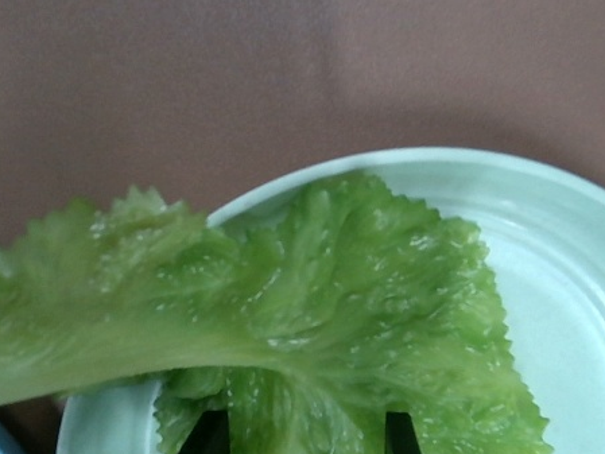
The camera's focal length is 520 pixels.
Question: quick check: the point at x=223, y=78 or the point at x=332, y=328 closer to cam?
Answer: the point at x=332, y=328

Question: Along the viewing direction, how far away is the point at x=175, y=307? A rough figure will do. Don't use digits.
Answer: eleven centimetres

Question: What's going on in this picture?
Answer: Green lettuce rests on a pale plate and hangs over its edge, on a brown surface, with two dark gripper tips at the bottom.

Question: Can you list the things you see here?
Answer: Lettuce, a pale plate, a brown surface, dark gripper tips

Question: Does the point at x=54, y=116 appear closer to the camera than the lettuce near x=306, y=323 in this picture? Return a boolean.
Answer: false

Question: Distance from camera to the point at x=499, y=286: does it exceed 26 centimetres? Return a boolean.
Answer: false

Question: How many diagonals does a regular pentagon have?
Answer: A regular pentagon has five diagonals.

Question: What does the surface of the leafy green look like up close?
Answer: It is crinkled and shiny, with pale veins and jagged edges.

